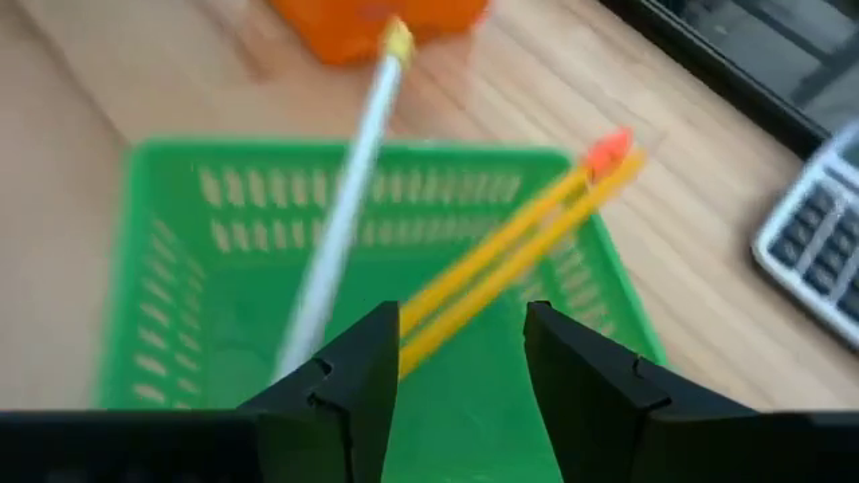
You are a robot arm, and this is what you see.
Prompt: Robot, how far are your fingertips from the green bin seen at 176,290?
Response: About 10.0cm straight-line.

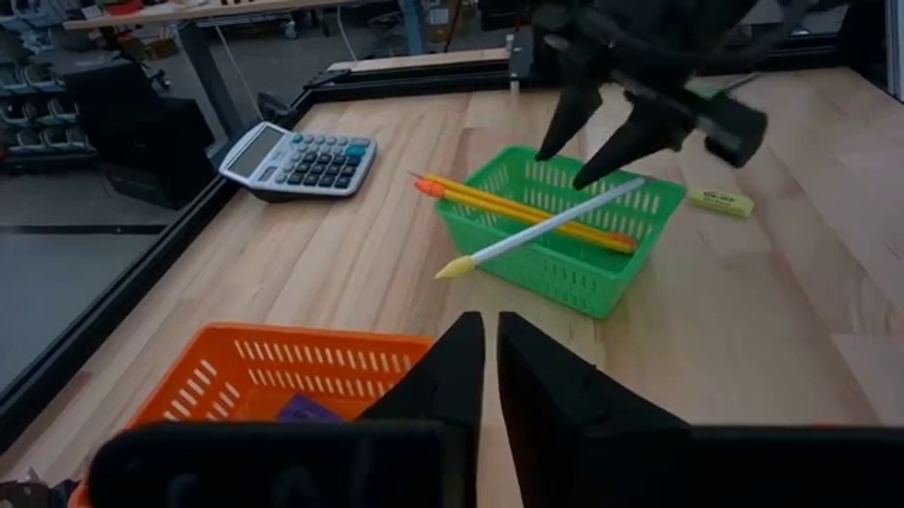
Prompt: Robot, how far are your fingertips from the orange bin seen at 254,370?
Response: About 23.7cm straight-line.

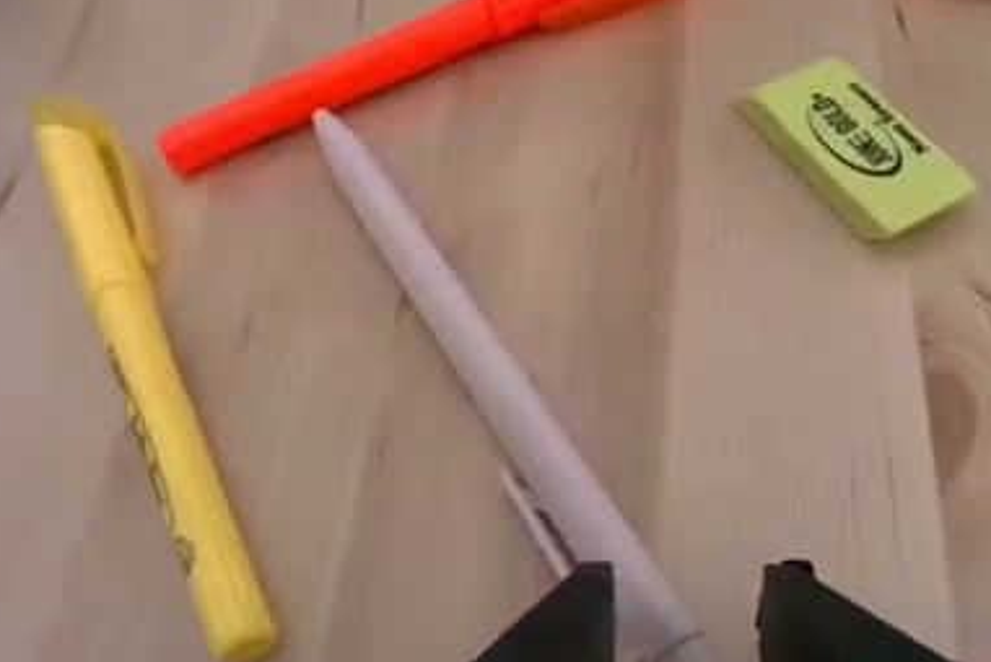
Prompt: Robot, how far are your fingertips from the orange marker seen at 418,61?
Response: About 13.5cm straight-line.

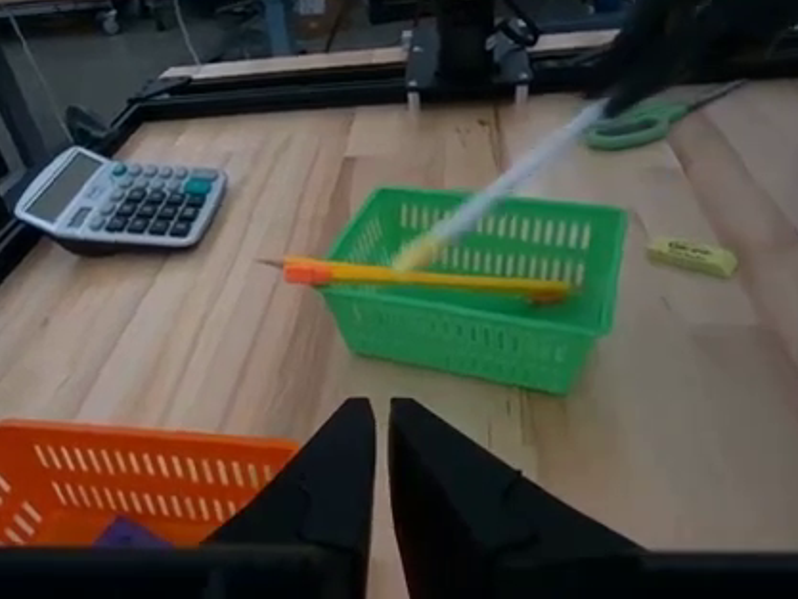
Prompt: Robot, how far are your fingertips from the orange-yellow pencil seen at 425,278?
Response: About 23.2cm straight-line.

